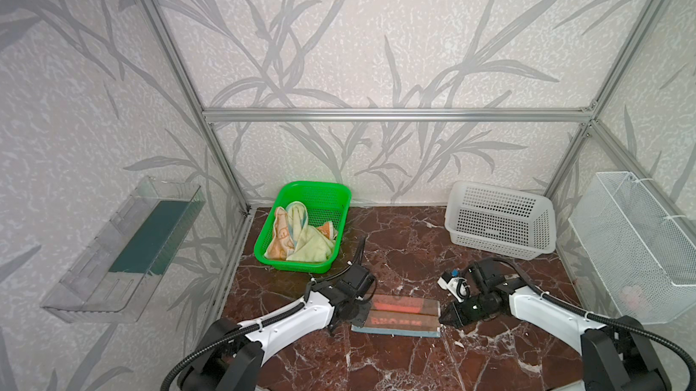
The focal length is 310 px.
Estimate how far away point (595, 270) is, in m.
0.817
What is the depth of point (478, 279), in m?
0.756
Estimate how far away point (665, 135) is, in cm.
75.5
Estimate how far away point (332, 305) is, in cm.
60.3
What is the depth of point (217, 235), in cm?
110.7
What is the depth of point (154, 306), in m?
0.800
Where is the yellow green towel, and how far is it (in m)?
(310, 244), 1.038 m
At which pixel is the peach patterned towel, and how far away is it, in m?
(281, 245), 1.034 m
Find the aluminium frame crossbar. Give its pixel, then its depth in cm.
(377, 114), 96.7 cm
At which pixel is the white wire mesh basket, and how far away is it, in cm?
(643, 279), 78.7 cm
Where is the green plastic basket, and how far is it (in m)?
(302, 230), 1.066 m
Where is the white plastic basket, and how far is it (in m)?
(520, 224), 1.175 m
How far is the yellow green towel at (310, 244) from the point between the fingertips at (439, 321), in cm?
47.7
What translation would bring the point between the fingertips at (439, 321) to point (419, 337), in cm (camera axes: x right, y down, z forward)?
-5.2, 5.7, 3.5
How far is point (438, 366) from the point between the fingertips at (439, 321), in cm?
12.1
